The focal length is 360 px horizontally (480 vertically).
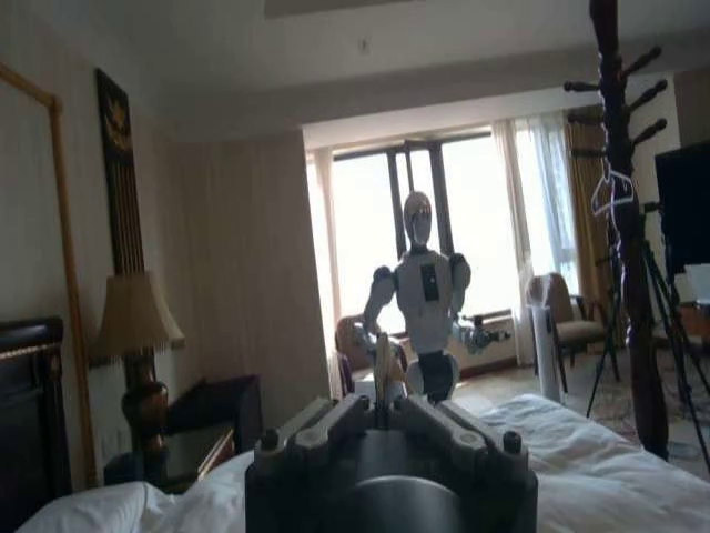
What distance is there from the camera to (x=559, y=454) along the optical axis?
1160 millimetres

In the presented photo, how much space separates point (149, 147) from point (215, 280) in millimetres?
1008

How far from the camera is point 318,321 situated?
3369mm

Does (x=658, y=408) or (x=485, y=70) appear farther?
(x=485, y=70)

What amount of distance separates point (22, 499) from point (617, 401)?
3624 millimetres

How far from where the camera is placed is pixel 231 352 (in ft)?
10.670

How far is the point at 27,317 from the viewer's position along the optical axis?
1.463 meters

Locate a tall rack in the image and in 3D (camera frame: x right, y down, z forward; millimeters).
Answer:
(624, 211), at (953, -159, 1297)

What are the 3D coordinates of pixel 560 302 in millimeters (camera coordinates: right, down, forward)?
(2269, 275, 4072)

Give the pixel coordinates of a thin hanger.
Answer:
(609, 190)

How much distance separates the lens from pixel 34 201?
1.569 m

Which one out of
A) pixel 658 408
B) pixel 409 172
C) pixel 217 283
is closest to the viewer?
pixel 658 408

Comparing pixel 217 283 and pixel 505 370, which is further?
pixel 505 370

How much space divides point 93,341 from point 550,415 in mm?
2165

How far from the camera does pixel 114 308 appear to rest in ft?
5.807

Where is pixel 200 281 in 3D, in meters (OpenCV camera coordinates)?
(-1.467, 0.077, 3.292)

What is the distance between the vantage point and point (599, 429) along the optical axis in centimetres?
125.1

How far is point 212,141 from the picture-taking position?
3401mm

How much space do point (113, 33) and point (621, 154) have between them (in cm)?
282.3
